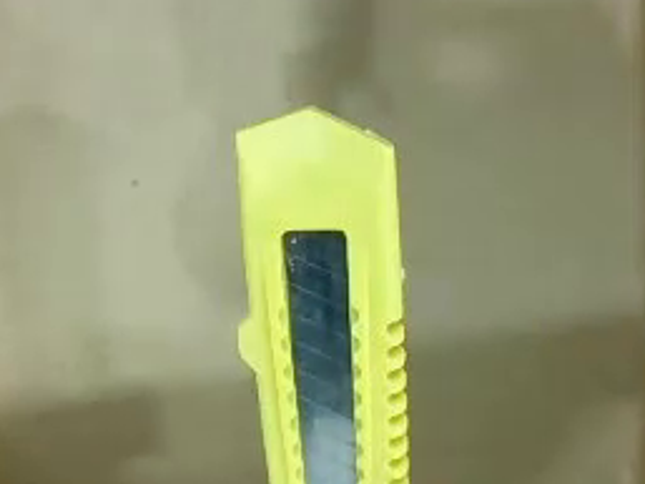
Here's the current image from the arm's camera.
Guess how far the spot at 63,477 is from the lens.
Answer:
9.0 inches.
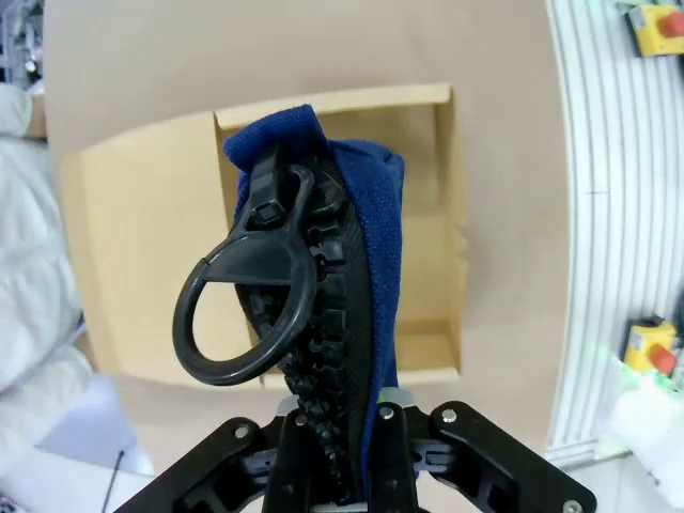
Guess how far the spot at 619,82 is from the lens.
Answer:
16.4 inches.
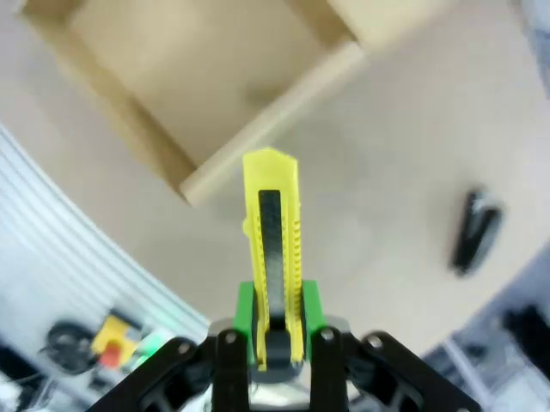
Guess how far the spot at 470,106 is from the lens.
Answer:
12.2 inches.
